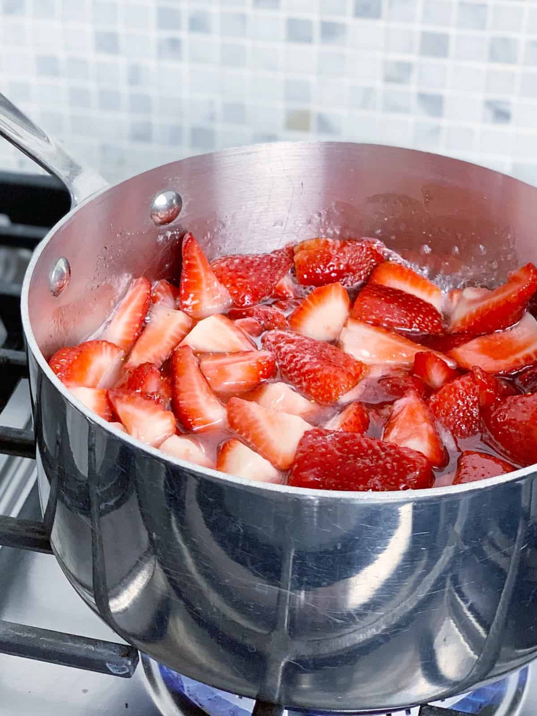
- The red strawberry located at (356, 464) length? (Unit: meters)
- 0.040 metres.
